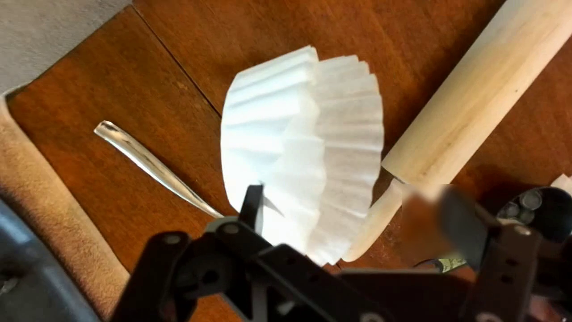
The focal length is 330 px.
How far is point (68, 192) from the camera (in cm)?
29.0
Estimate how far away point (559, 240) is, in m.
0.328
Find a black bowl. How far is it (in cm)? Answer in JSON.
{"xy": [547, 216], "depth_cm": 33.6}
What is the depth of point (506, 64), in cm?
25.7
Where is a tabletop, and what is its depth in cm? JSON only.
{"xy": [147, 76], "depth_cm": 27.8}
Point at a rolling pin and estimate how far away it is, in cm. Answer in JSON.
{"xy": [474, 103], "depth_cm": 26.3}
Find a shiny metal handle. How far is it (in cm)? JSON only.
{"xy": [156, 171], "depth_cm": 29.5}
